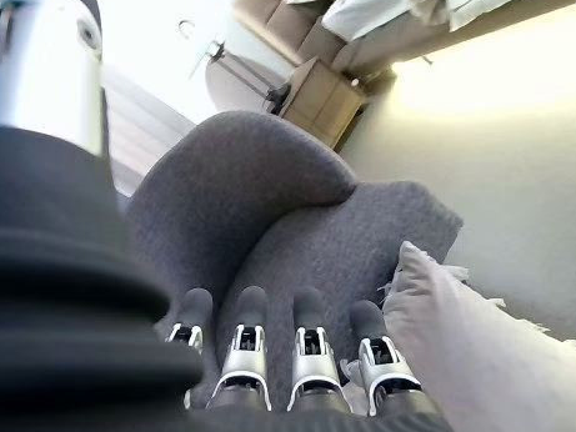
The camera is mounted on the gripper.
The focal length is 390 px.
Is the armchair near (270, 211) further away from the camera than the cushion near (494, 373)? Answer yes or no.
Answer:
Yes.
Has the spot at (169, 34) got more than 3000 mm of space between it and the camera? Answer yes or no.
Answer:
No.
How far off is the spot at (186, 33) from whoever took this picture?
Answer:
Its depth is about 2000 mm.
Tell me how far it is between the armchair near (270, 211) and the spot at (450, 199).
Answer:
The distance is about 547 mm.
